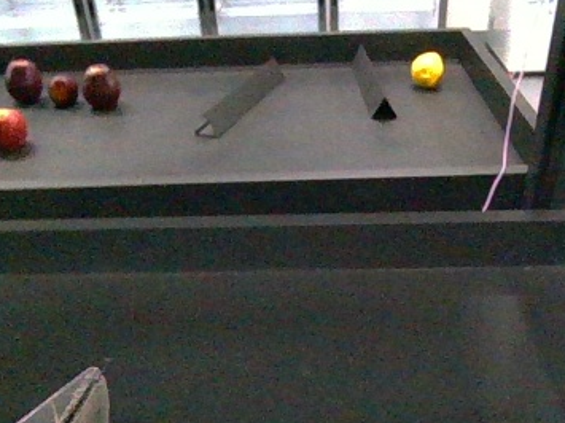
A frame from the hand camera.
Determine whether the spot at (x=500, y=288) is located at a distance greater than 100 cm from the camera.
No.
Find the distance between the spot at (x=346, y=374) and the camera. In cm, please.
Approx. 65.3 cm.
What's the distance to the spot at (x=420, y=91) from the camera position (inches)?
Approx. 53.7 in.
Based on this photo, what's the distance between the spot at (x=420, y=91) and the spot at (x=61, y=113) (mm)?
Approx. 751 mm.
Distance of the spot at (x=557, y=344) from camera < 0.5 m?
No.
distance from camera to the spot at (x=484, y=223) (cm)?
Approx. 77.7 cm.
